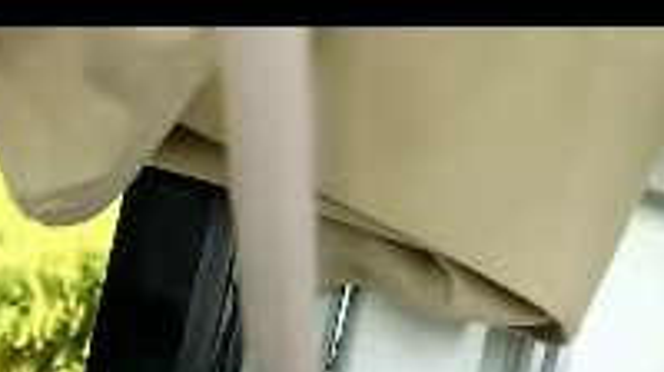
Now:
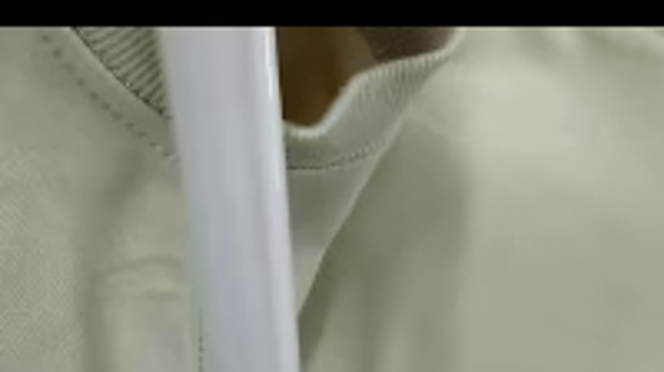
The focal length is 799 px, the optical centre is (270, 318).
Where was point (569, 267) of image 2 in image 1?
[521, 55]
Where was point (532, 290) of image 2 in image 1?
[481, 73]
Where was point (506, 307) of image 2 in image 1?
[452, 86]
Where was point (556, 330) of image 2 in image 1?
[497, 117]
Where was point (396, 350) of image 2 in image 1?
[337, 114]
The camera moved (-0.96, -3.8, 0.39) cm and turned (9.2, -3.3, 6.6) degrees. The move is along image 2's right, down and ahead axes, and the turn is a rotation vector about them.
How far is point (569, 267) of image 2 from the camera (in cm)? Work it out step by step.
In image 1: (521, 55)
Lens distortion: small
Corrected for the turn = (521, 55) rotated by (-9.2, 3.3, -6.6) degrees = (537, 159)
Parallax in y = 159 - 267 = -108 px
Pixels from centre = 159 - 318 = -159 px
Depth = (focal length · move down - pixels from centre · move ahead) / parallax = (799 · (-3.8) - (-159) · 0.39) / (-108) = (-3036.2 - (-62.01)) / (-108) = -2974.19 / (-108) = 27.5 cm
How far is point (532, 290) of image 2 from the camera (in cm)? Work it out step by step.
In image 1: (481, 73)
Lens distortion: small
Corrected for the turn = (481, 73) rotated by (-9.2, 3.3, -6.6) degrees = (500, 181)
Parallax in y = 181 - 290 = -109 px
Pixels from centre = 181 - 318 = -137 px
Depth = (focal length · move down - pixels from centre · move ahead) / parallax = (799 · (-3.8) - (-137) · 0.39) / (-109) = (-3036.2 - (-53.43)) / (-109) = -2982.77 / (-109) = 27.4 cm
